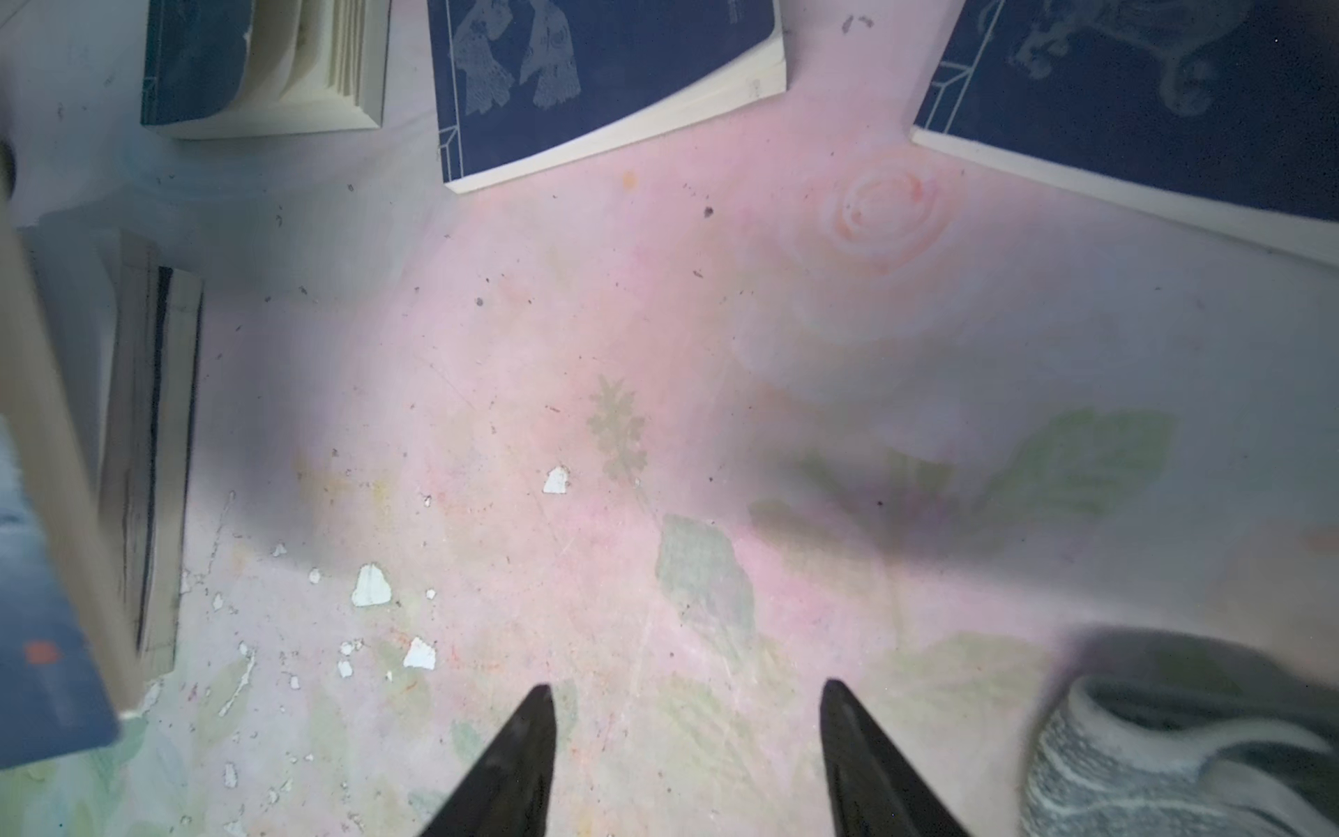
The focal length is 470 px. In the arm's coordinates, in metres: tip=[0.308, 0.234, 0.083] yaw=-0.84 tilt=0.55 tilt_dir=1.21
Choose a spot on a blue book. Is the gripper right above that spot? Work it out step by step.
Blue book: pixel (253, 68)
Spot straight below the gripper: (739, 589)
Gap right in the picture ≈ -0.198 m
Gap up in the picture ≈ 0.191 m
Picture right, in the arm's axes = (cos(yaw), sin(yaw)) = (cos(-0.84), sin(-0.84)) = (0.667, -0.745)
Picture up, in the arm's axes = (-sin(yaw), cos(yaw)) = (0.745, 0.667)
Move = gap right · picture right + gap up · picture up = -0.198 · (0.667, -0.745) + 0.191 · (0.745, 0.667) = (0.010, 0.275) m
New position = tip + move = (0.308, 0.234) + (0.010, 0.275) = (0.318, 0.509) m
Distance to move = √(0.010² + 0.275²) = 0.275 m
Lined up (within 0.02 m)? 0.275 ≥ 0.02, so no
